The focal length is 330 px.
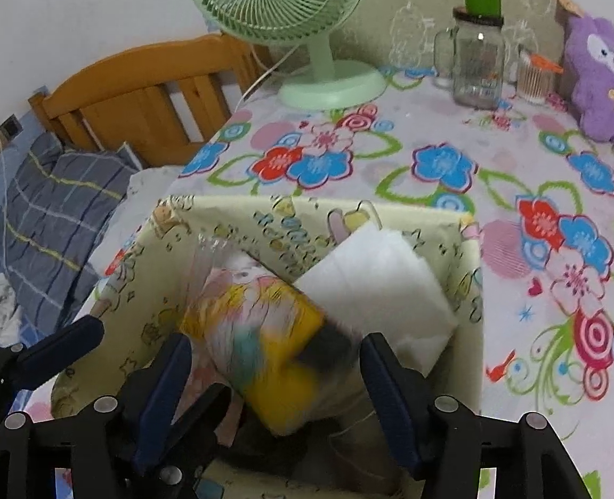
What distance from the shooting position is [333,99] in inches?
16.99

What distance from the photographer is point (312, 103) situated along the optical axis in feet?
1.454

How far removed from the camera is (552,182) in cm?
28.6

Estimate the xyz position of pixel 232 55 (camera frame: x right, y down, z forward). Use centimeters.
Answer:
(-13.5, -37.7, 54.4)

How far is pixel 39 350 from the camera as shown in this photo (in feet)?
0.342

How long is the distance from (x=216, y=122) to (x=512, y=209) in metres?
0.655

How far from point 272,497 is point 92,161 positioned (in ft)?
3.232

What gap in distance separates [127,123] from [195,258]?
2.627 feet

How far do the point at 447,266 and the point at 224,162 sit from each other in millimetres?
317

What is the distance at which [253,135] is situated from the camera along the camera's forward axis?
42.9 cm

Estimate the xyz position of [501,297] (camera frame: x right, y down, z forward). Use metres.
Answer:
(0.152, 0.036, 0.222)

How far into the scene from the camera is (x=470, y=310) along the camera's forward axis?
125 mm

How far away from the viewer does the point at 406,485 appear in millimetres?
133

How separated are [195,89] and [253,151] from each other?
385 millimetres

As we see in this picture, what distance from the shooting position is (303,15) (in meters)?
0.308

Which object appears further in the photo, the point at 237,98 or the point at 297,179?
the point at 237,98

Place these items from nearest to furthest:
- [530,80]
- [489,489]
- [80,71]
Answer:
[489,489]
[530,80]
[80,71]

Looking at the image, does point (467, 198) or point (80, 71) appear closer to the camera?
point (467, 198)

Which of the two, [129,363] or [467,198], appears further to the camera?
[467,198]

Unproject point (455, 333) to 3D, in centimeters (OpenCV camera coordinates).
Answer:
(6.5, 3.6, 12.8)

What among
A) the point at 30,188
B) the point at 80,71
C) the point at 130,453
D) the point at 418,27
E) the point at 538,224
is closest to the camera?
the point at 130,453

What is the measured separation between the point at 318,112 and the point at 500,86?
0.270 meters

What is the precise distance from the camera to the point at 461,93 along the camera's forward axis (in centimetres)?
38.7
